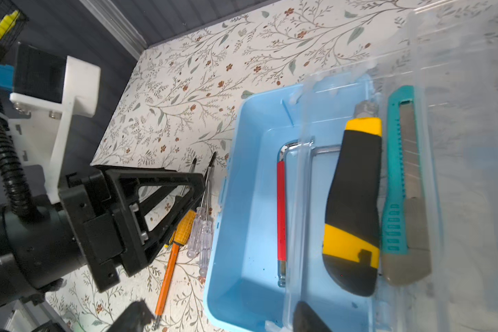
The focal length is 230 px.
[request] From the camera's perspective, if the gripper moves sideways to knock the yellow-and-black utility knife at (354,203) aside, is the gripper side farthest from the yellow-and-black utility knife at (354,203) its right or left?
[reply] Left
[request] For the teal snap-off knife at (403,182) to be deleted by the crop, which half of the frame should be trimmed off, left or right?
[reply] Right
[request] From the camera's view, which way would the teal snap-off knife at (403,182) have to be slid to move it toward the gripper, left or right?
[reply] Left
